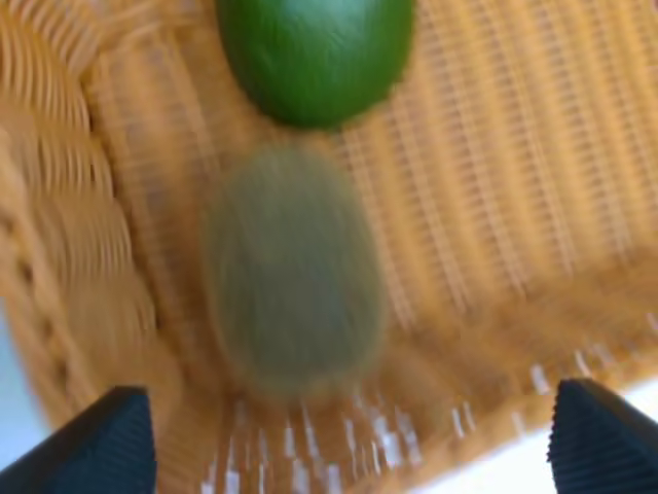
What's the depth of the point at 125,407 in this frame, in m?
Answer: ~0.108 m.
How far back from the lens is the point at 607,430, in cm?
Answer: ~10.1 cm.
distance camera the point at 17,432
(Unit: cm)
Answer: ~20.2 cm.
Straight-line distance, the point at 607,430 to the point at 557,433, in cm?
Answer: ~2.1 cm.
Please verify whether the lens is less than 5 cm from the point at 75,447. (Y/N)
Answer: N.
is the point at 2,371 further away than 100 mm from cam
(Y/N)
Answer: Y.
